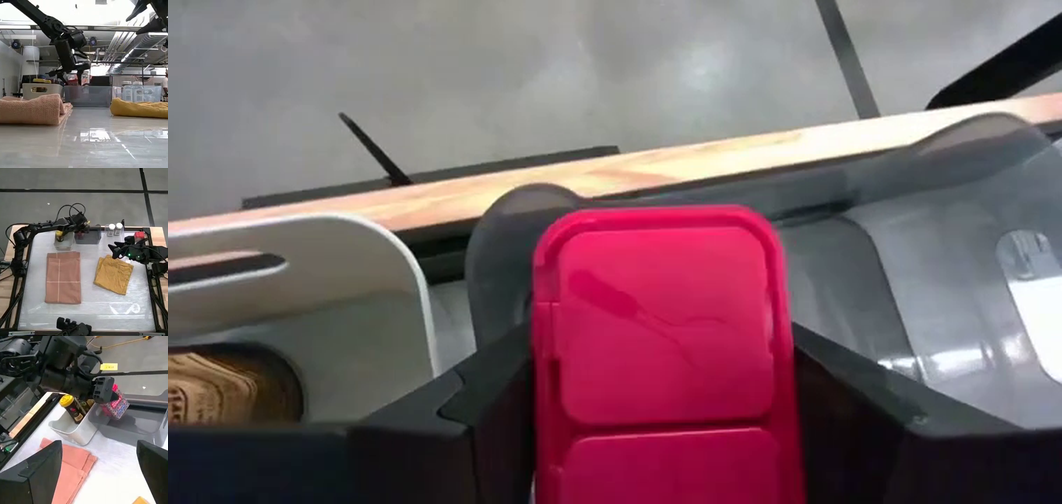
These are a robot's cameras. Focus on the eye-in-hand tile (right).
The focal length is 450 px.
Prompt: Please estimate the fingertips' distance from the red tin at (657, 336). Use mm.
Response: around 31 mm

